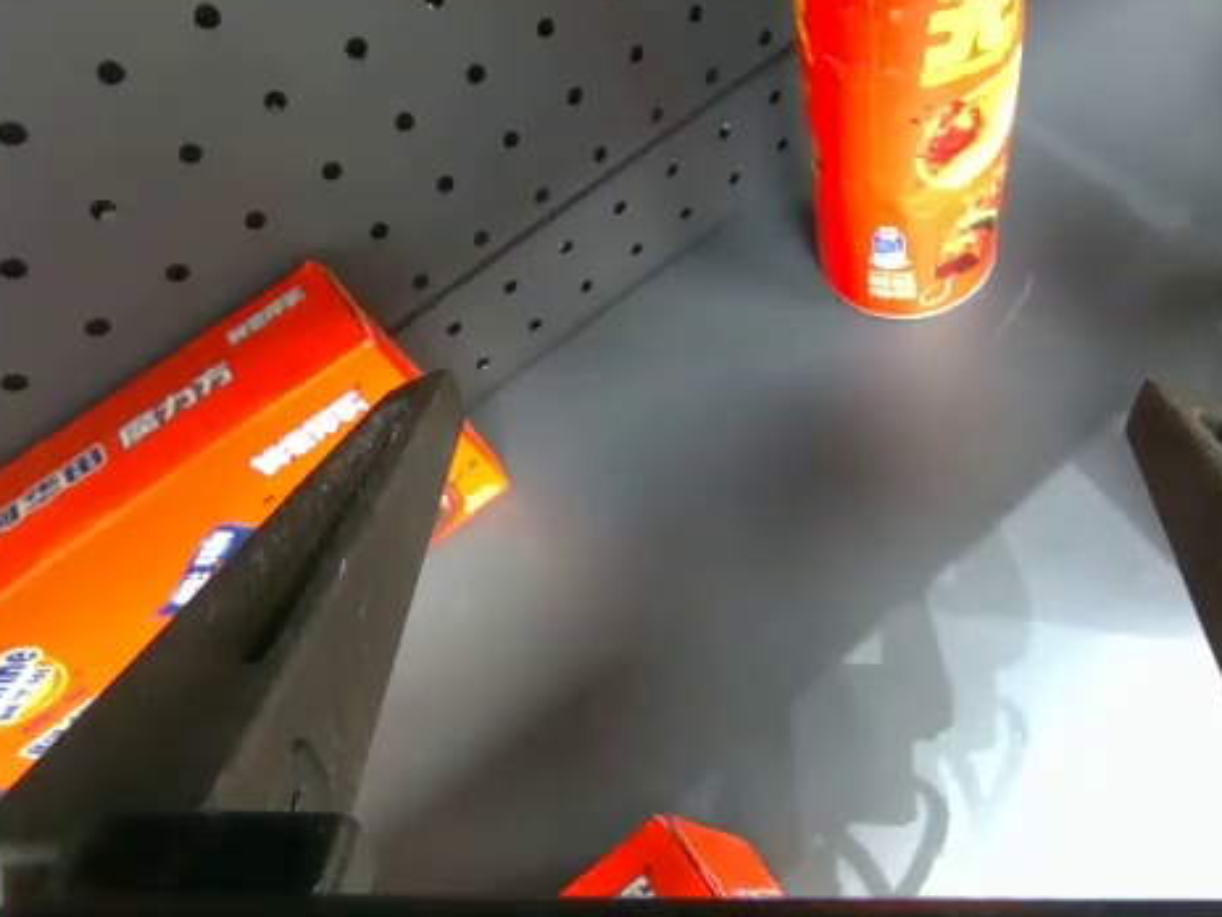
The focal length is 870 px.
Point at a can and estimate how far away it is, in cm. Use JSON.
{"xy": [912, 32], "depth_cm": 21.0}
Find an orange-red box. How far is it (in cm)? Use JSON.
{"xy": [46, 573], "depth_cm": 20.4}
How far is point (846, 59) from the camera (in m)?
0.222
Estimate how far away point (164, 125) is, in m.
0.182
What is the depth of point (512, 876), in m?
0.244
